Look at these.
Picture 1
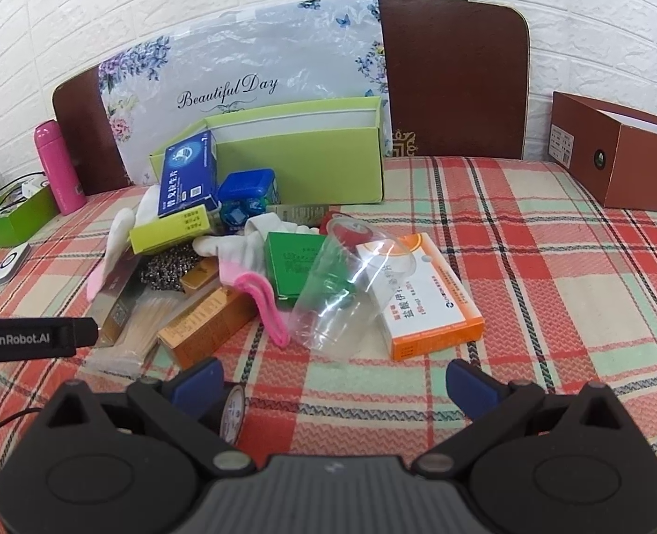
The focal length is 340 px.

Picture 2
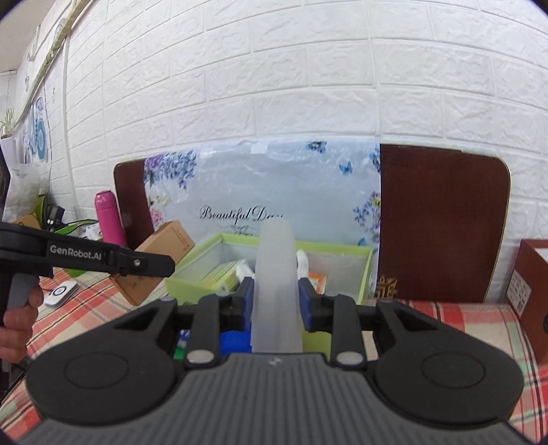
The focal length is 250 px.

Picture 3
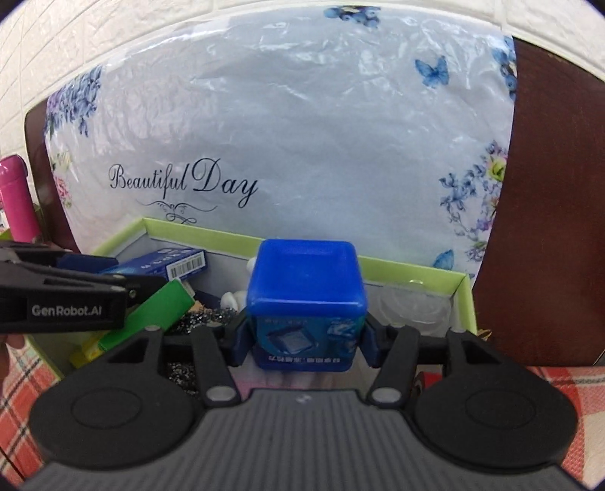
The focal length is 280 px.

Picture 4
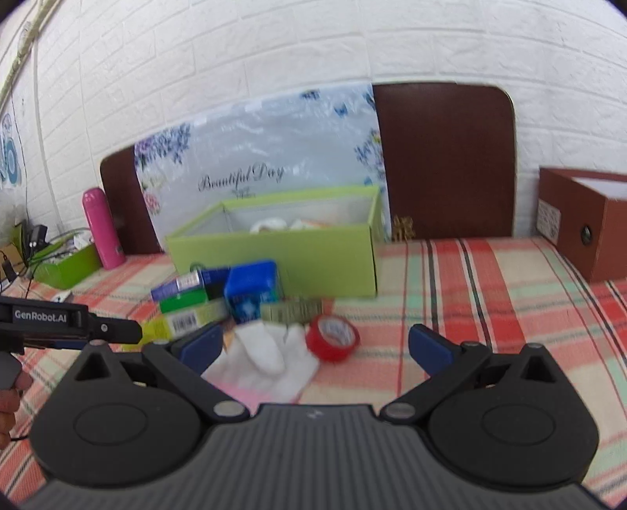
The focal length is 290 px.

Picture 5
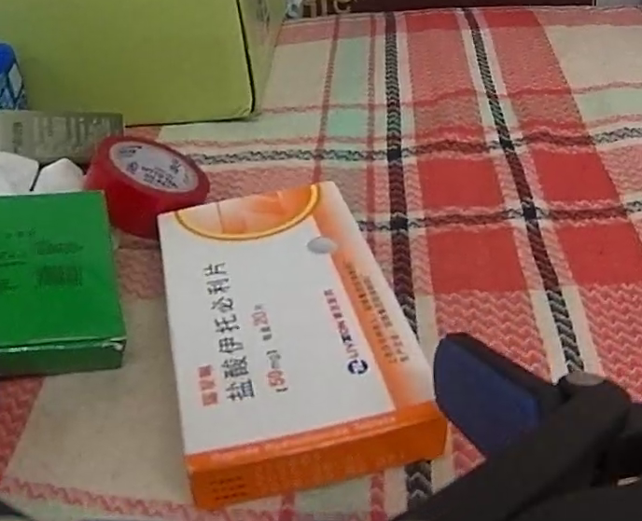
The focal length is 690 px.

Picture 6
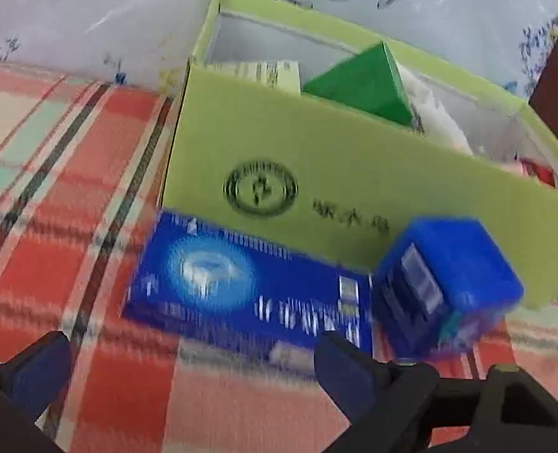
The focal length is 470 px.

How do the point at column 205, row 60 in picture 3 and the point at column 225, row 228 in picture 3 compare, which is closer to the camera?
The point at column 205, row 60 in picture 3 is closer.
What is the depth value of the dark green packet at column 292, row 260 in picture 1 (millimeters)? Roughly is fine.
It's roughly 259 mm from the lens.
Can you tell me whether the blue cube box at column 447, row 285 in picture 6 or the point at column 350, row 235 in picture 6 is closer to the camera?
The blue cube box at column 447, row 285 in picture 6 sits closer.
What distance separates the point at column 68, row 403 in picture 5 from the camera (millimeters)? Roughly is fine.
It's roughly 197 mm from the lens.
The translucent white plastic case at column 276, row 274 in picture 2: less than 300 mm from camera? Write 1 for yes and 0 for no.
1
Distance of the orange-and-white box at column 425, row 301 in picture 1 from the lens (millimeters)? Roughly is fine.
Its depth is about 237 mm.
